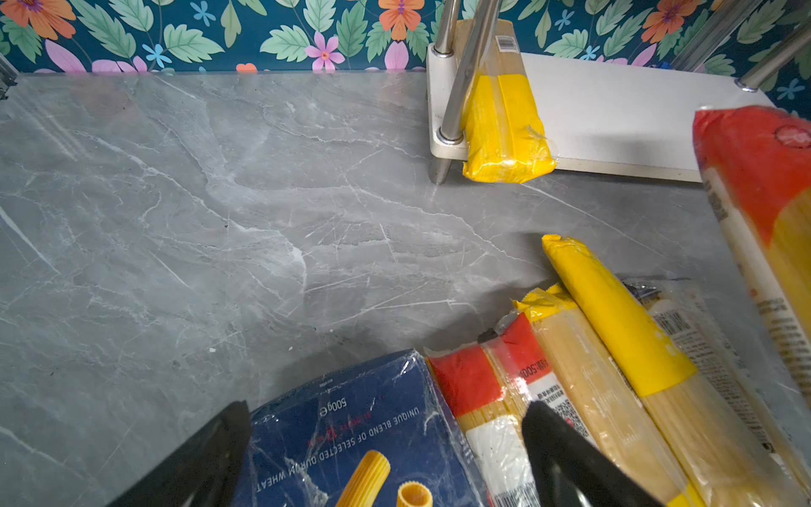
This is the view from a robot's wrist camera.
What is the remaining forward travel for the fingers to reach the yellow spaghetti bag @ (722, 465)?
About 5 cm along the axis.

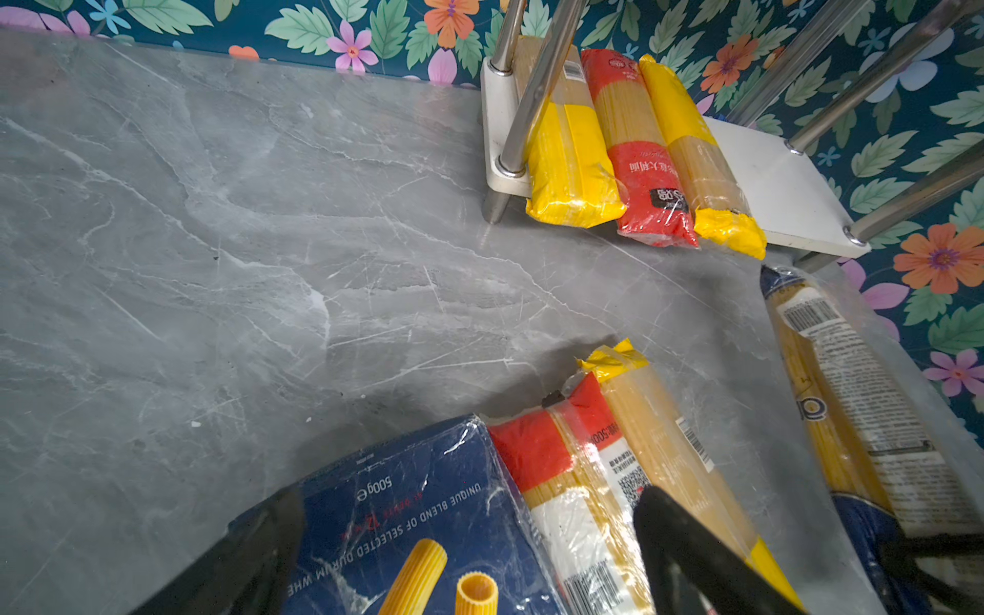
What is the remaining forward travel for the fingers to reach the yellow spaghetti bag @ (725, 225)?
About 26 cm along the axis.

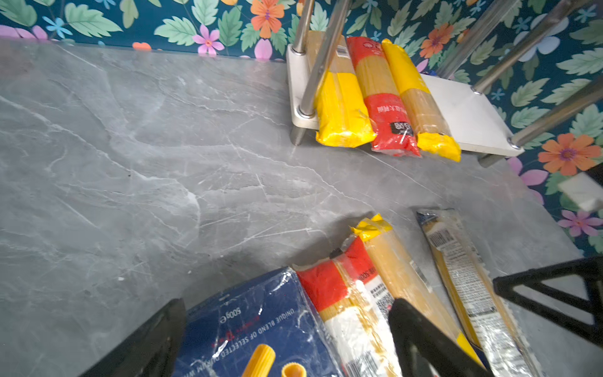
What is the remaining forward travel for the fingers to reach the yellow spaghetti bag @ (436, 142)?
About 27 cm along the axis.

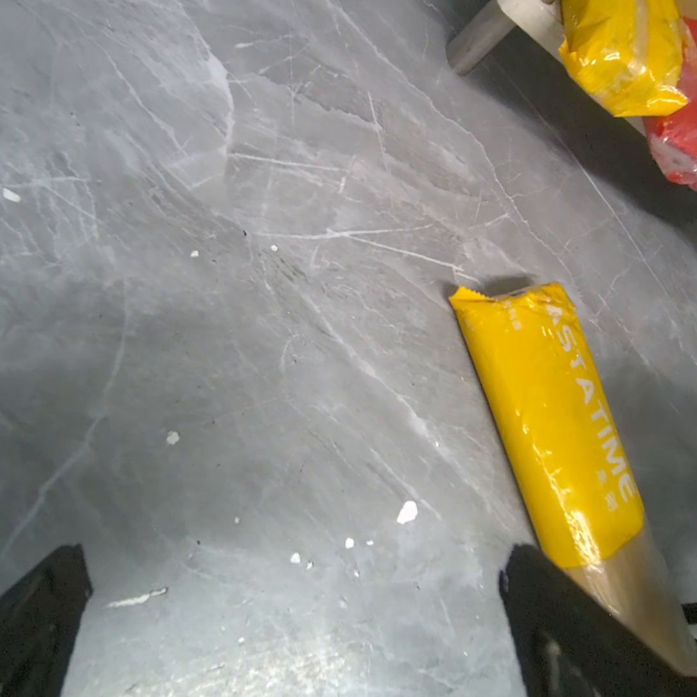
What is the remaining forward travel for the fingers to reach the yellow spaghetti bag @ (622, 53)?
About 21 cm along the axis.

